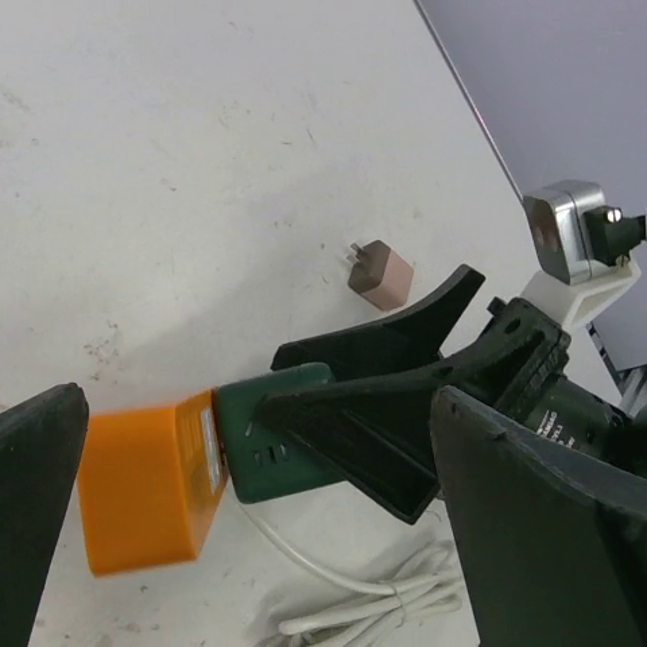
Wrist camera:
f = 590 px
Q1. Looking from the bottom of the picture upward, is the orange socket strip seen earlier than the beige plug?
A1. yes

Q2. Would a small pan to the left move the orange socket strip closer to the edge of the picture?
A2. no

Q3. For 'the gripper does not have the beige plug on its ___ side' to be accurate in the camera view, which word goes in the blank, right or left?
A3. left

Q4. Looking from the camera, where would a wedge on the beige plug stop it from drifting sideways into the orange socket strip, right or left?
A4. left

